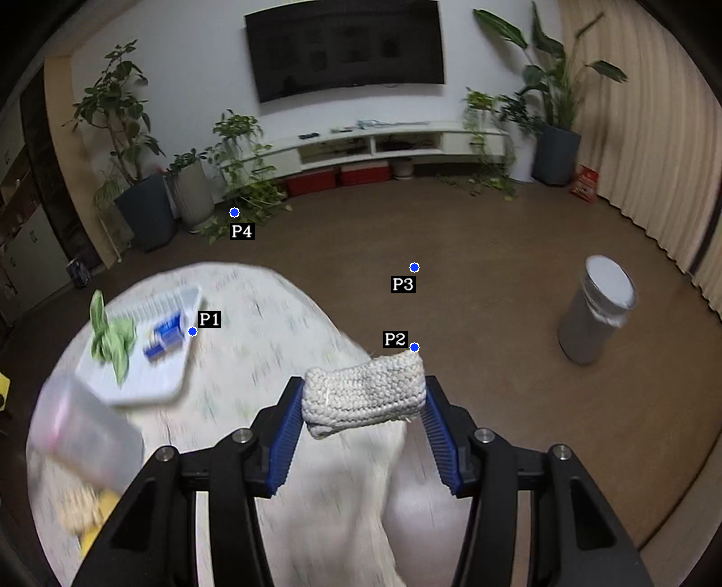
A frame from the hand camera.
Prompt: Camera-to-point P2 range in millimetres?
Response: 854 mm from the camera.

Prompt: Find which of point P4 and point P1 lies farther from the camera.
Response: Point P4 is further away.

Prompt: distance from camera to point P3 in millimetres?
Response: It's about 1124 mm away.

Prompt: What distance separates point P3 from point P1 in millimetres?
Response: About 950 mm, straight-line.

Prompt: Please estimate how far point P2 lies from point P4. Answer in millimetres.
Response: It's about 1580 mm.

